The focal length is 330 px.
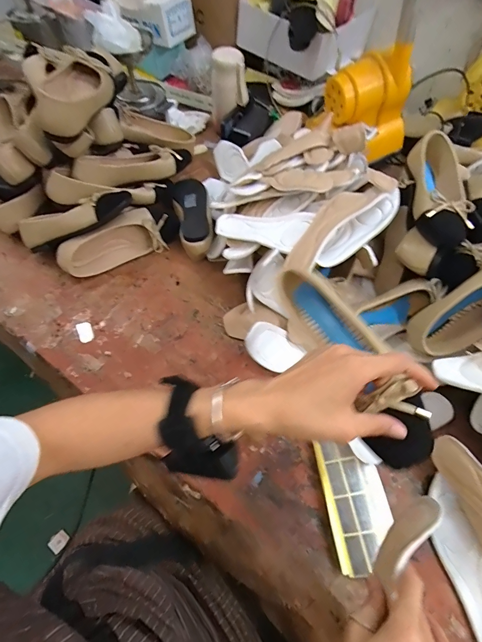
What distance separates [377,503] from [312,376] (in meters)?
0.26

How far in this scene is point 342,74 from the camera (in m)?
0.70

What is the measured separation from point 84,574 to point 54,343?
1.082 ft

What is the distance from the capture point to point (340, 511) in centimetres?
42.2

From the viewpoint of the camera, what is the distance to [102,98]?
56.2cm

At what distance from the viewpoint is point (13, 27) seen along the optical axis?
1031mm

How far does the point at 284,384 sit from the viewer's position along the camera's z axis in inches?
10.93

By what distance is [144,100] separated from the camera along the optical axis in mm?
754

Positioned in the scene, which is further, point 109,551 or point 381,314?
point 381,314

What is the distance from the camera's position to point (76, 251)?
0.59 metres

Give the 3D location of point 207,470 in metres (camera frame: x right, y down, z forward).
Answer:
(-0.031, 0.140, 0.311)

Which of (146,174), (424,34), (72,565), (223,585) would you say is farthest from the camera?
(424,34)

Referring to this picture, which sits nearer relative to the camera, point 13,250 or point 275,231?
point 275,231

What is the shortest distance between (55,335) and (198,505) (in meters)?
0.35

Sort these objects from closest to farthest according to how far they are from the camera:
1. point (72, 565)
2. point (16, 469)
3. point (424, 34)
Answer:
point (16, 469), point (72, 565), point (424, 34)

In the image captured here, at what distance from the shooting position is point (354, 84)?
2.294ft

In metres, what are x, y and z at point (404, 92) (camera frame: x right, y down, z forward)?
(0.346, -0.484, 0.702)

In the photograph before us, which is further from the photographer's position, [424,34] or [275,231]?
[424,34]

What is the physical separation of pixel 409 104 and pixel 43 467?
1265 millimetres

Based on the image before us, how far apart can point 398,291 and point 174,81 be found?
3.087ft

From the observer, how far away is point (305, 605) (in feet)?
1.24

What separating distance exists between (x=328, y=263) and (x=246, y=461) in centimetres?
29.9

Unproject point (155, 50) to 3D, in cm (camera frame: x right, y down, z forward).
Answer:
(-23.7, -75.3, 92.5)
